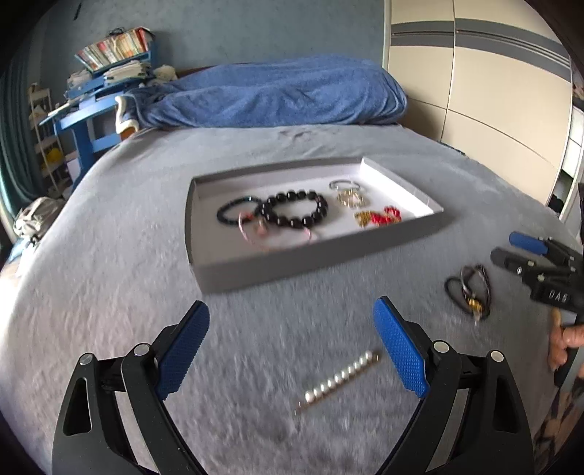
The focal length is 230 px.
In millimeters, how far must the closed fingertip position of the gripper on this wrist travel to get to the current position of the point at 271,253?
52

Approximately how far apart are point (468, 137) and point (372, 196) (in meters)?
1.358

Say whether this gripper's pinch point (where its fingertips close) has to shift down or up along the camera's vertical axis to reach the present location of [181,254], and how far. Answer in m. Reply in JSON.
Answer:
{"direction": "up", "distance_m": 0.020}

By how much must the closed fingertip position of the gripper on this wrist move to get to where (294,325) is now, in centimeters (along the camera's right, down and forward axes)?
(0.2, 2.9, 3.4)

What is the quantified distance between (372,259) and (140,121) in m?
1.029

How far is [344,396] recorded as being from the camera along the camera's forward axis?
11.9 centimetres

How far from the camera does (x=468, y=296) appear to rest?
0.177 meters

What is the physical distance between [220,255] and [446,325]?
228mm

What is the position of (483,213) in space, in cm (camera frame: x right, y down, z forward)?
(37.4, -5.5, 31.8)

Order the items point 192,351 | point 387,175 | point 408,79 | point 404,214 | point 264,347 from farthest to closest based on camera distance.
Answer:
point 408,79 → point 387,175 → point 404,214 → point 264,347 → point 192,351

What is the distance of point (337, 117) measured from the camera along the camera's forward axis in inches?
34.84

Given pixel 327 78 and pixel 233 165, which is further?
pixel 327 78

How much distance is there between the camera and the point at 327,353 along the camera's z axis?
146mm

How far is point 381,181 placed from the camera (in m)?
0.347

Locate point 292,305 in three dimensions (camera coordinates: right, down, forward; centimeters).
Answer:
(0.0, 5.2, 17.9)

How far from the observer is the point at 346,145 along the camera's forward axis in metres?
0.574

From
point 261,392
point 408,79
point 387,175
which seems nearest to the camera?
point 261,392

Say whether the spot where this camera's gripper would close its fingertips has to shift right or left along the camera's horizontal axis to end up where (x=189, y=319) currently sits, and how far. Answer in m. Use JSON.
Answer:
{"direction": "left", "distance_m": 0.044}

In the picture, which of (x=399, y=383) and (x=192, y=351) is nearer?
(x=192, y=351)

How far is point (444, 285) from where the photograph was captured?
191 mm

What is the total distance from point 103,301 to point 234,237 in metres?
0.166

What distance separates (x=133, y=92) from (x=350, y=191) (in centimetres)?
106.8

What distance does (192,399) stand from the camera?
0.367ft

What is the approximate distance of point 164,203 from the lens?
31.1cm

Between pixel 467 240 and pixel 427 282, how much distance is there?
136 mm

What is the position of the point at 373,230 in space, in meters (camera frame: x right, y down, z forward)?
(0.076, -0.010, 0.200)

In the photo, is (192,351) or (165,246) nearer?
(192,351)
